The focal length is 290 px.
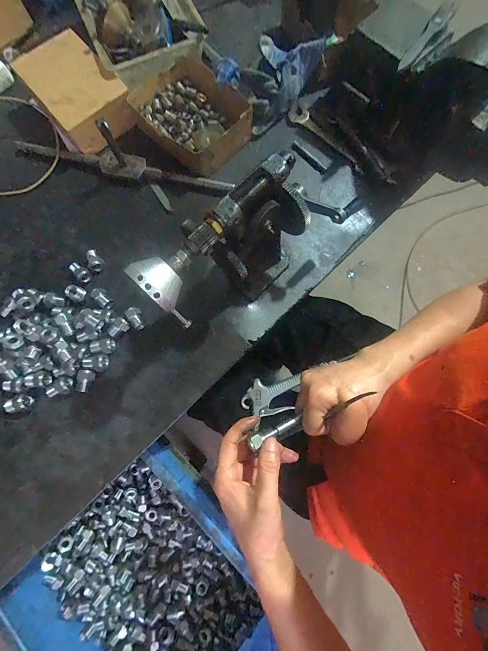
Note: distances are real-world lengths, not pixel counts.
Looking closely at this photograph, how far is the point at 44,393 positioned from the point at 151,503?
0.286 meters

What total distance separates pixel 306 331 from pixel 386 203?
25.3cm

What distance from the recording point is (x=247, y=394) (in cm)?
53.1

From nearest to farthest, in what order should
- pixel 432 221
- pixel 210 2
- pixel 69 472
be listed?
pixel 69 472, pixel 210 2, pixel 432 221

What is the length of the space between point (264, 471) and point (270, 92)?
553 mm

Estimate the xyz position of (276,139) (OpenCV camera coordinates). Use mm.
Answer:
(56, -316, 498)

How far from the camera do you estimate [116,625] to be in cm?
47.8

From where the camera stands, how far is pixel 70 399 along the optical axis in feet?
1.294

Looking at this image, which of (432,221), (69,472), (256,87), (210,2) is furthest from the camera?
(432,221)

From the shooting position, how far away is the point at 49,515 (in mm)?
373

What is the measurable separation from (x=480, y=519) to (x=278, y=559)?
17.1 cm

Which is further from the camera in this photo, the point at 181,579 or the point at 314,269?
the point at 181,579

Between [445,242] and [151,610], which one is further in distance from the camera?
[445,242]

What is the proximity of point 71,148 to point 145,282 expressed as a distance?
431 millimetres

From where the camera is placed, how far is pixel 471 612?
6.71 inches

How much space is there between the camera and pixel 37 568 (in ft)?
1.627

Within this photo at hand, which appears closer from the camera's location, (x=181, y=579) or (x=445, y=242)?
(x=181, y=579)

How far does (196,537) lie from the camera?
1.682 ft

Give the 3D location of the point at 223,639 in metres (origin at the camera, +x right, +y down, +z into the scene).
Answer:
(-0.034, 0.528, 0.491)

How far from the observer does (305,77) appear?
0.488m

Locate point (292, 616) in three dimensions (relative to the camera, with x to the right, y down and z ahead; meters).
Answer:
(0.043, 0.258, 0.259)

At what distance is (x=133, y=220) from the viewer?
1.552 ft

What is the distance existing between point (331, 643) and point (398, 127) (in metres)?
0.655
